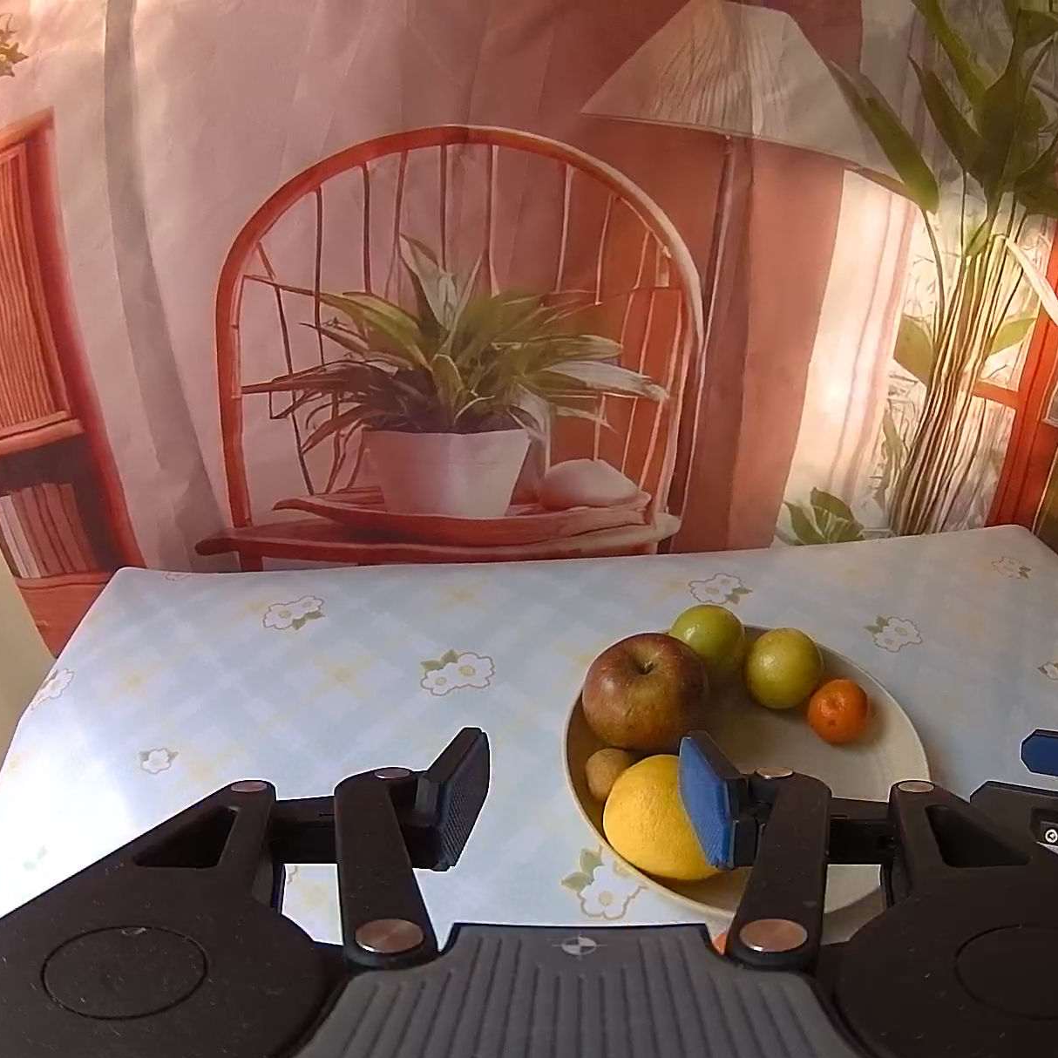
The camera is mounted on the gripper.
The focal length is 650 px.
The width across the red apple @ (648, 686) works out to 6.2 centimetres.
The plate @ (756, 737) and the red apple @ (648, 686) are 8.7 centimetres apart.
